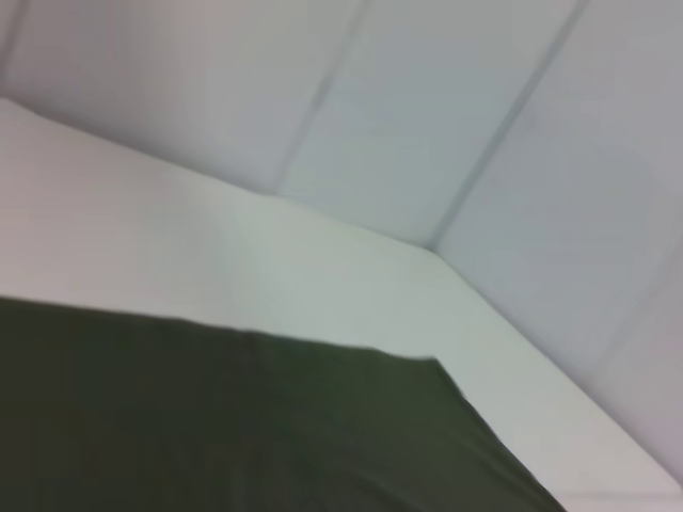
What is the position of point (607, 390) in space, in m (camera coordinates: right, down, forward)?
(0.395, 0.189, 0.948)

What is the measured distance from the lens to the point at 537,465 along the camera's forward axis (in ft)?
2.17

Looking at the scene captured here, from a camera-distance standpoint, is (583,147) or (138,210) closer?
(138,210)

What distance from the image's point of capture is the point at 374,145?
103.4cm

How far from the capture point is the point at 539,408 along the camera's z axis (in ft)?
2.65

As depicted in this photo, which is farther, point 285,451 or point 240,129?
point 240,129

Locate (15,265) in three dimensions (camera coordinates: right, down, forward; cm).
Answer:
(-23.8, 0.4, 49.0)

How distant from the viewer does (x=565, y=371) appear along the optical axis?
1.00m

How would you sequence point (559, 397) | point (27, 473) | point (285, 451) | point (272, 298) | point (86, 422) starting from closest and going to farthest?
point (27, 473)
point (86, 422)
point (285, 451)
point (272, 298)
point (559, 397)

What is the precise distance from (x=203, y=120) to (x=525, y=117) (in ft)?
1.82

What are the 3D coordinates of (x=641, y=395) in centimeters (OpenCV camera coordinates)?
(42.6, 18.8, 91.0)

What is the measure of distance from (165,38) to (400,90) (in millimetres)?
360

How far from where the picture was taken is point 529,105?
1111mm

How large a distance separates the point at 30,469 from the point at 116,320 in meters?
0.17

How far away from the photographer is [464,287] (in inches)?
43.94

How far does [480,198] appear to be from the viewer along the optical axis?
116.1 centimetres

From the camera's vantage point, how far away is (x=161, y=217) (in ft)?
2.32

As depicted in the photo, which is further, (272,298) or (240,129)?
(240,129)

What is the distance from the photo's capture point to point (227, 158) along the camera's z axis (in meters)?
0.94

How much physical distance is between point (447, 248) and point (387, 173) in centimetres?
20.9

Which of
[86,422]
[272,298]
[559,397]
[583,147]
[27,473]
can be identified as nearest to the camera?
[27,473]

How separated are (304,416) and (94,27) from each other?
0.55 m

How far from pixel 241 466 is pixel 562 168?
818 mm
